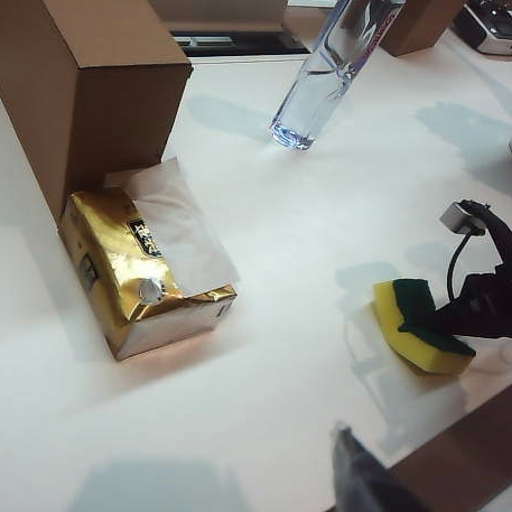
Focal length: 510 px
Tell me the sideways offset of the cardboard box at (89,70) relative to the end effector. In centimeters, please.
Probably 5.8 cm to the left.
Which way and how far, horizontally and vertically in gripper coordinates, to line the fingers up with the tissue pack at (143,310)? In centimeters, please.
Move the gripper 2.3 cm to the left and 14.6 cm down.
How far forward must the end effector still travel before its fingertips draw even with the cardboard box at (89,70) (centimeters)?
Still 29.4 cm.
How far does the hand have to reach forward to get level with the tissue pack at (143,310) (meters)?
0.240 m forward.
